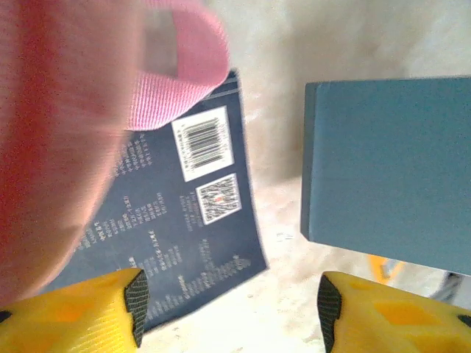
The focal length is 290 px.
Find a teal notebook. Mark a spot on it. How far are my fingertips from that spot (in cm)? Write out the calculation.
Where the fingertips would meet: at (238, 283), depth ≈ 9.3 cm
Teal notebook: at (386, 168), depth ≈ 14.4 cm
Ahead = object depth - fingertip depth = 14.4 - 9.3 = 5.1 cm
Right of the fingertips ≈ 7.5 cm
Down from the fingertips ≈ -3.8 cm
Distance = sqrt(ahead^2 + right^2 + down^2) = sqrt(5.1^2 + 7.5^2 + (-3.8)^2) = 9.8 cm
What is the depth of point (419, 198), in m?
0.139
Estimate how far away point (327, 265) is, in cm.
28.1
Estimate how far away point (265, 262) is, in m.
0.224
